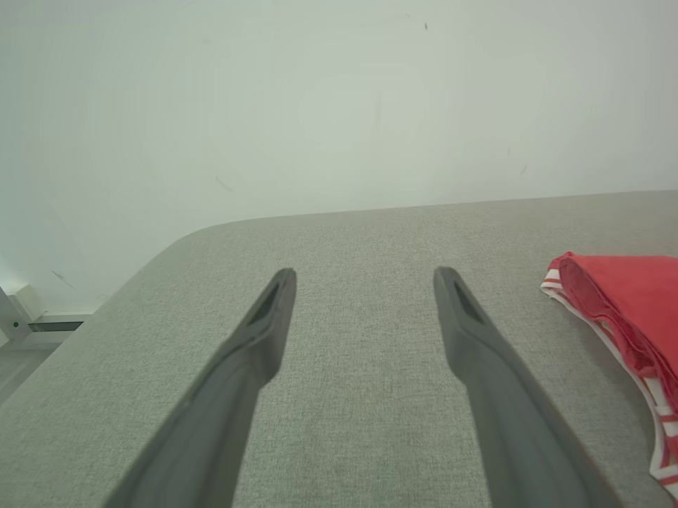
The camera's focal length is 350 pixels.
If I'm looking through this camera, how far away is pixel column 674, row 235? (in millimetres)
about 336 mm

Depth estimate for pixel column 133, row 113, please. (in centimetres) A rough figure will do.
about 67 cm

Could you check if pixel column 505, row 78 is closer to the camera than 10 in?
nope

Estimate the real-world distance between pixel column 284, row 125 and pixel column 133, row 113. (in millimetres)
about 286 mm

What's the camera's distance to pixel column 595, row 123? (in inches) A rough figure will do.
about 24 in

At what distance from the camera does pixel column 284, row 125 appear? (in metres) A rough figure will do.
about 0.65 m

